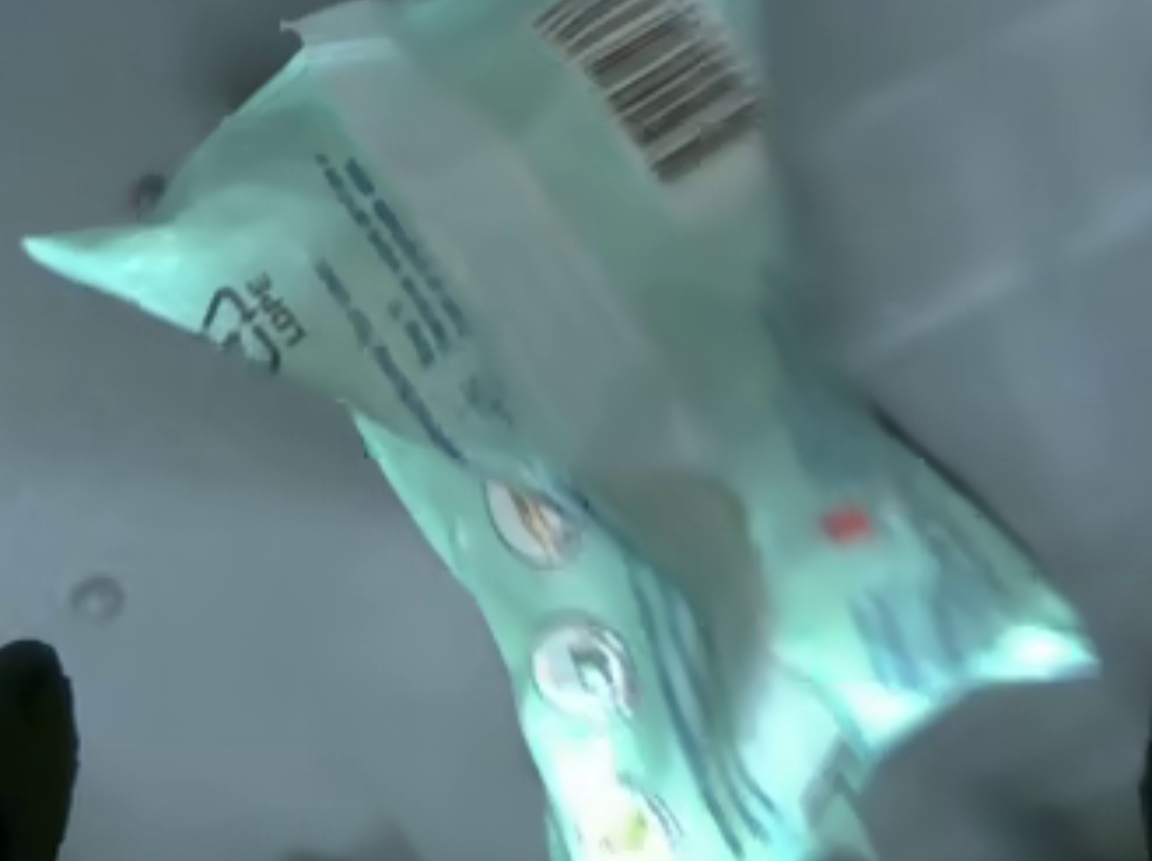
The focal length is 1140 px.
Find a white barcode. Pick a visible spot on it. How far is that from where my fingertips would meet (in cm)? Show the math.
Where the fingertips would meet: at (583, 709), depth ≈ 9.5 cm
White barcode: at (639, 29), depth ≈ 12.5 cm
Ahead = object depth - fingertip depth = 12.5 - 9.5 = 3.0 cm
Right of the fingertips ≈ 0.6 cm
Down from the fingertips ≈ -6.4 cm
Straight-line distance = √(ahead² + right² + down²) = √(3.0² + 0.6² + (-6.4)²) = 7.1 cm
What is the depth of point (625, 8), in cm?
12.5
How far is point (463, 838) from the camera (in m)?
0.162
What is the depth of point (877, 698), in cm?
13.2
